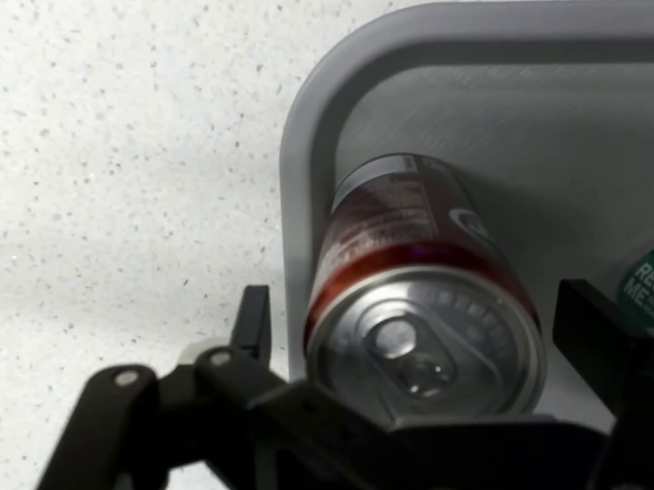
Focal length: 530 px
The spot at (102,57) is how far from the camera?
Around 0.204m
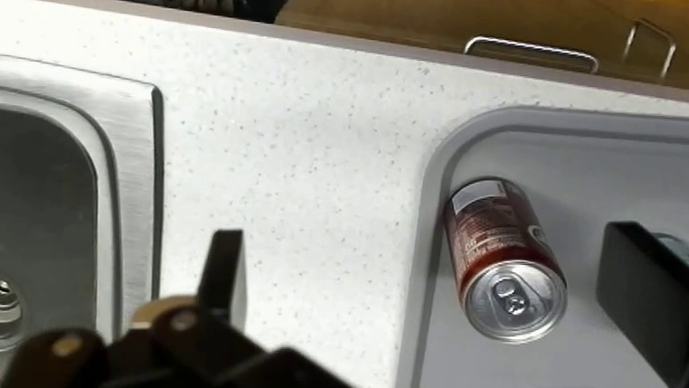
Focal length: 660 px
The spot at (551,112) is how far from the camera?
Around 0.409m
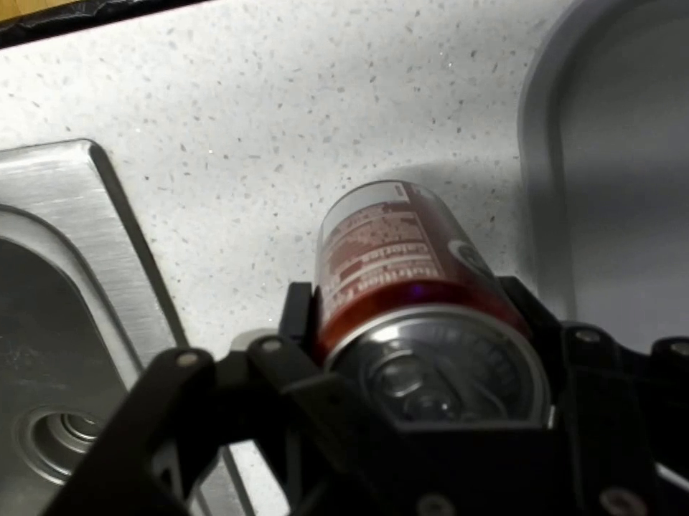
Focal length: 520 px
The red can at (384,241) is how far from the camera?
Around 0.155m
